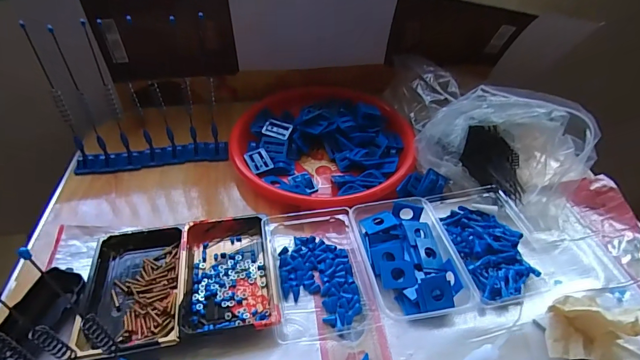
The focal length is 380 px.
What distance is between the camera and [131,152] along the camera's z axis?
62.8 cm

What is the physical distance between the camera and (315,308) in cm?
45.2

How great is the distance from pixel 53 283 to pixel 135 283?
0.09 metres

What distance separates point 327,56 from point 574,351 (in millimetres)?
619

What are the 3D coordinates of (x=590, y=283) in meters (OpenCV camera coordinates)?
(0.339, 0.130, 0.479)

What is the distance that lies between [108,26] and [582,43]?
1.40 metres

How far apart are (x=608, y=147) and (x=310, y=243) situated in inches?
53.40

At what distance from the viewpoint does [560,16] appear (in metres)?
0.82

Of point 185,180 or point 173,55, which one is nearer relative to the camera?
point 185,180

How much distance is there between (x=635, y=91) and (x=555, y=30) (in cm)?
61.7

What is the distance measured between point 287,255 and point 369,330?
0.14 m

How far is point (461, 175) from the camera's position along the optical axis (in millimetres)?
583

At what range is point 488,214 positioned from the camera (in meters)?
0.54

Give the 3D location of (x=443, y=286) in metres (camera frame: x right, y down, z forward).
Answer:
(0.143, 0.123, 0.444)

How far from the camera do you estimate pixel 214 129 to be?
63.4cm

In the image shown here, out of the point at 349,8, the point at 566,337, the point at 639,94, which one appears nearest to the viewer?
the point at 566,337

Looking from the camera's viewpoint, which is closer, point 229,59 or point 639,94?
point 229,59

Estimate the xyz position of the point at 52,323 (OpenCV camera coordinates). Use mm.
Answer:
(-293, 157, 419)

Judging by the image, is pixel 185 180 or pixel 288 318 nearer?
pixel 288 318

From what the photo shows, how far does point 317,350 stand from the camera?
1.361 ft

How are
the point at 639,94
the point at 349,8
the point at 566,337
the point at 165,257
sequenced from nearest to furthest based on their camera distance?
the point at 566,337
the point at 165,257
the point at 349,8
the point at 639,94

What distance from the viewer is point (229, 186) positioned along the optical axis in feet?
1.98

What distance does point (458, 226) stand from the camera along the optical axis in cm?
53.3
